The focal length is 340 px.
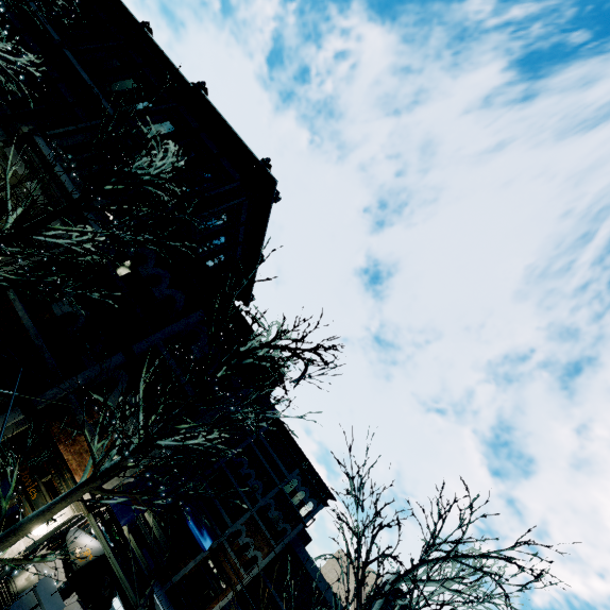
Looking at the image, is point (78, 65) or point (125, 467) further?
point (78, 65)

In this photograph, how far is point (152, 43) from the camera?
16.4m

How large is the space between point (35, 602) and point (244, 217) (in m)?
15.8

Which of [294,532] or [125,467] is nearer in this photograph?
[125,467]

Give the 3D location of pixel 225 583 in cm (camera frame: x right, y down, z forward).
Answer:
(-523, 1826, 2183)

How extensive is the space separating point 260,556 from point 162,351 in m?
19.7

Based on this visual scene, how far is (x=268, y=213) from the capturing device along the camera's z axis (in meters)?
15.6

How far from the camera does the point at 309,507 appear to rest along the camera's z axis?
2501cm

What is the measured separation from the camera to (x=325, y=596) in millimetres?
24507

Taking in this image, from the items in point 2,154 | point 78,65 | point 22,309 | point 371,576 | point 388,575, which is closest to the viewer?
point 22,309

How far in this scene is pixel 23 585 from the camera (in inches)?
364

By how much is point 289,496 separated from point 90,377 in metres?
19.8

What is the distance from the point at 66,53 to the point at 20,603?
68.2 feet

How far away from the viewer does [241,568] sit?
22.2m

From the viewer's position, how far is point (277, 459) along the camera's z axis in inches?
1013

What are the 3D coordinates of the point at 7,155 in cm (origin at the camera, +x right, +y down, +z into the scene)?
(-1067, -533, 1226)

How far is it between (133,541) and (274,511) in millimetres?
14769

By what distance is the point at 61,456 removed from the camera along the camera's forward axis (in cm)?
898

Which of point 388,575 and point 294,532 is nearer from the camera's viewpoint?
point 294,532

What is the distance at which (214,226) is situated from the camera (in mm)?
15149

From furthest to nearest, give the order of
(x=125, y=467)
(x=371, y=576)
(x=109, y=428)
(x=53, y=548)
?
1. (x=371, y=576)
2. (x=53, y=548)
3. (x=109, y=428)
4. (x=125, y=467)

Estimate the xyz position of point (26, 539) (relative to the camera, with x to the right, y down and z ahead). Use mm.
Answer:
(-6803, 5709, 8132)

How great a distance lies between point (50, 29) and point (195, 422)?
61.8 ft
